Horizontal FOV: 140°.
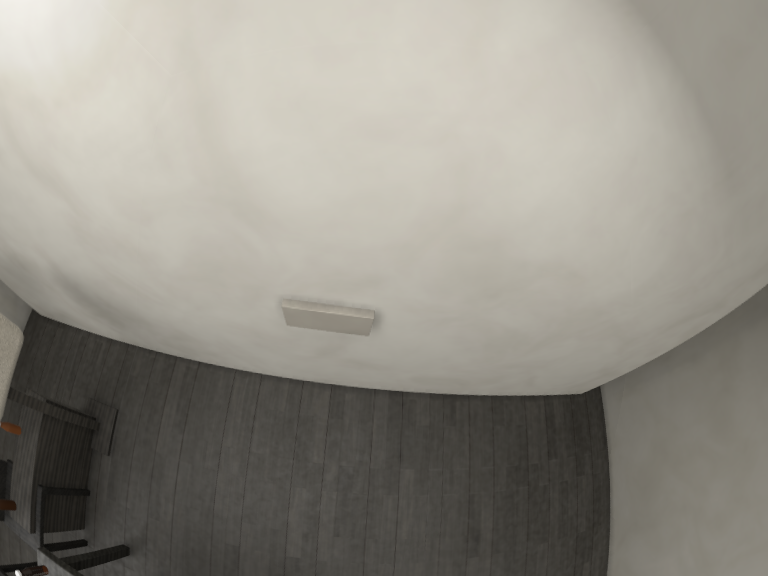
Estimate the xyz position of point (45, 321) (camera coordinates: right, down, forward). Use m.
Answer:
(-2.942, 0.291, 1.579)

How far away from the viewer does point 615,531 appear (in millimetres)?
1417

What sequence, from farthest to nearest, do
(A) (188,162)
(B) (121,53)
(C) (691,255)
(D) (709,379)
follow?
1. (D) (709,379)
2. (C) (691,255)
3. (A) (188,162)
4. (B) (121,53)

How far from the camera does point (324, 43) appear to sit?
1.144 ft

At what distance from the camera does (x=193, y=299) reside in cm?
103.6

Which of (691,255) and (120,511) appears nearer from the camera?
(691,255)

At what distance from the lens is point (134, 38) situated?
281 millimetres

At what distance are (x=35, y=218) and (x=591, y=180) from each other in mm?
1700

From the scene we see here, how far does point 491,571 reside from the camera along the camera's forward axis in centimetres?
133.2

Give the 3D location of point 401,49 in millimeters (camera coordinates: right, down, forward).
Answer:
(25, -337, 356)

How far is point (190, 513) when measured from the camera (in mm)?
1273

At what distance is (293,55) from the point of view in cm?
36.3

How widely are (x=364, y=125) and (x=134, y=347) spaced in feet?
7.37

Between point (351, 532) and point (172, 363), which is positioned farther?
point (172, 363)

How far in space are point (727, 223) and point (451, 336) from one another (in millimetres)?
1053

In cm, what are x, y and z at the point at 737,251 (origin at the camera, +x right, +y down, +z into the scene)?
(120.6, -12.4, 57.4)

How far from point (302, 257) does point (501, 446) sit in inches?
71.39

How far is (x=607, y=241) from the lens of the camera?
65.0 cm

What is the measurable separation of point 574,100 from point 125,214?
105.8cm

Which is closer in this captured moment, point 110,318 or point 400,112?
point 400,112

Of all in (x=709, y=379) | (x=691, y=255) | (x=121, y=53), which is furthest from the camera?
(x=709, y=379)

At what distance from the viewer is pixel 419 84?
15.86 inches

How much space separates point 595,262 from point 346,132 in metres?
0.71
